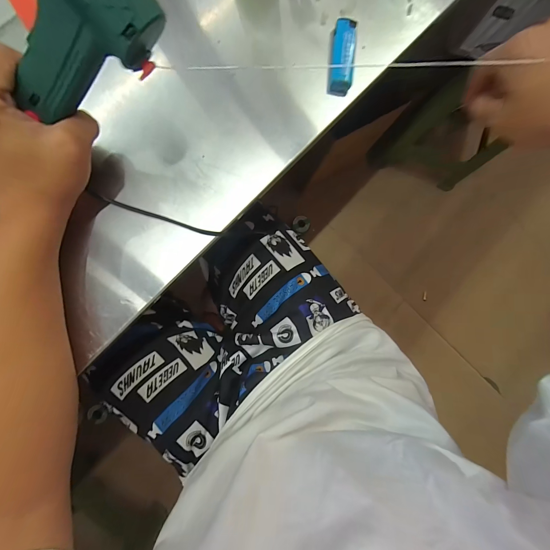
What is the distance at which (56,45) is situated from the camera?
6.97 inches

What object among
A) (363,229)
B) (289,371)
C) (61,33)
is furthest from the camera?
(363,229)

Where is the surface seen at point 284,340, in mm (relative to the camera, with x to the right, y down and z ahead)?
(14, 94, 385)

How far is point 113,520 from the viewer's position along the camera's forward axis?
2.928ft

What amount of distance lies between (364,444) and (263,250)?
0.277m

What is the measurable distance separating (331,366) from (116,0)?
393mm

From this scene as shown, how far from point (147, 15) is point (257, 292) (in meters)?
0.313

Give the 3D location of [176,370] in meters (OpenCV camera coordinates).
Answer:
(-0.139, 0.135, 0.379)

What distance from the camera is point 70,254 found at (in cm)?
25.7

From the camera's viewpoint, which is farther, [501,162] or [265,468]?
[501,162]

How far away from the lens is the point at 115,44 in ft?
0.555

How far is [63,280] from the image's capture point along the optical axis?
255 mm

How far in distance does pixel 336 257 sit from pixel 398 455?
0.959 meters

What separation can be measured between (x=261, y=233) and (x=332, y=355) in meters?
0.213

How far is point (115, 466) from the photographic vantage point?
938 mm

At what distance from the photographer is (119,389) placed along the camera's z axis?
0.355 meters

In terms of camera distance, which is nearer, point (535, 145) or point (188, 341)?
point (535, 145)

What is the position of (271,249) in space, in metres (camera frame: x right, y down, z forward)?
(-0.006, -0.039, 0.417)

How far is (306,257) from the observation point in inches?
17.38

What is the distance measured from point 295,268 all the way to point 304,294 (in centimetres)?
4.3

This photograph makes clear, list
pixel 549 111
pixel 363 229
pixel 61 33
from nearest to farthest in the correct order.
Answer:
pixel 61 33
pixel 549 111
pixel 363 229

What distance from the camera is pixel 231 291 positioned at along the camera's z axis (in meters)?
0.431

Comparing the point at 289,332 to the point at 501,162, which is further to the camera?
the point at 501,162
